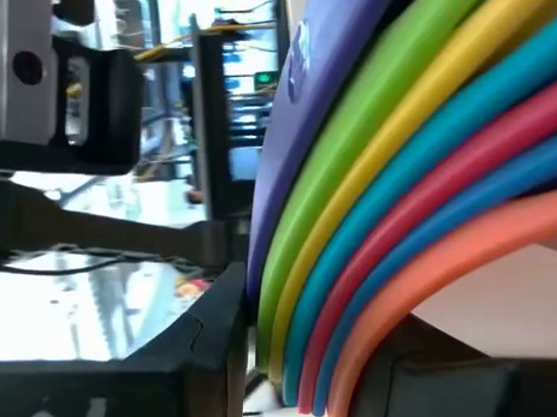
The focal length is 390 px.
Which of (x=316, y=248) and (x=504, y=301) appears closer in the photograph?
(x=316, y=248)

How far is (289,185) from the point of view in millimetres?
72

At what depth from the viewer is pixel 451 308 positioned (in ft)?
0.60

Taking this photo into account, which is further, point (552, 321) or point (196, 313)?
point (552, 321)

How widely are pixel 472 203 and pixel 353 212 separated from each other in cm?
1.8

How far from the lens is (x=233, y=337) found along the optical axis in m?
0.07

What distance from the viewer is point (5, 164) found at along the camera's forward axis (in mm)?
89

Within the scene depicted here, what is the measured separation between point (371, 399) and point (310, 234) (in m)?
0.03

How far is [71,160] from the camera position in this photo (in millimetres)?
100

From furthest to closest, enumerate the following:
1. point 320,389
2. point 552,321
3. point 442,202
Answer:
1. point 552,321
2. point 320,389
3. point 442,202

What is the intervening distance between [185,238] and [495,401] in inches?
20.28

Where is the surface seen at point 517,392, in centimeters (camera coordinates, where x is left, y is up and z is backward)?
(-2.3, -1.8, -3.9)

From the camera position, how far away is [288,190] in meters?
0.07

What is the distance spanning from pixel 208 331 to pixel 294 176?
31 millimetres

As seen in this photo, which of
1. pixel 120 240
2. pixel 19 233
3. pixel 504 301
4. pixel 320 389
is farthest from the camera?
pixel 120 240

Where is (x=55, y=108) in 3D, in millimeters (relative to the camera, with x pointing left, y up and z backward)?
(56, 25, -93)

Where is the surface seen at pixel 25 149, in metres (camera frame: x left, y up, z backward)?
(0.062, 0.015, -0.090)

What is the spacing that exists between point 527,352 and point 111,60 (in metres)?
0.17

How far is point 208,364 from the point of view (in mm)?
54

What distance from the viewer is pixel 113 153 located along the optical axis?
0.11 meters

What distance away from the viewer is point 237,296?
0.08 meters

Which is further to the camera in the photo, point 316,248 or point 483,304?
point 483,304

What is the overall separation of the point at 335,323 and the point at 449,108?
0.04m
